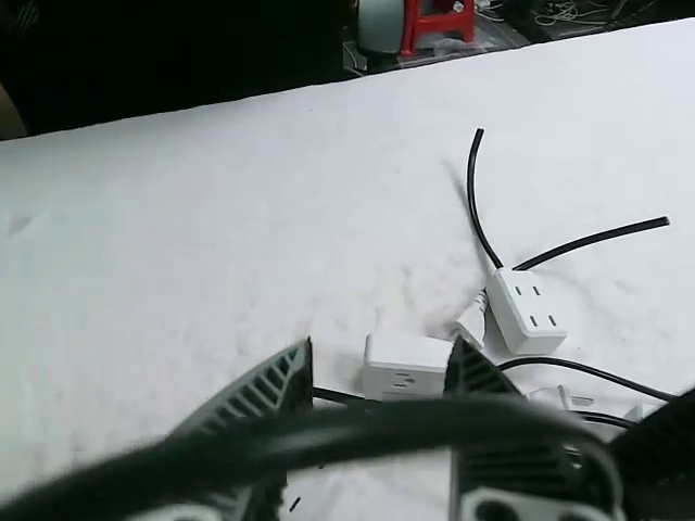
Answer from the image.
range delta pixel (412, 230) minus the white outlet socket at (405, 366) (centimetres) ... 11
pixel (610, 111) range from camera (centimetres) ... 41
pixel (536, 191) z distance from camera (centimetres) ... 36
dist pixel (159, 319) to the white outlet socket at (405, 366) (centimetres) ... 18
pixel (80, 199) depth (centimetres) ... 44
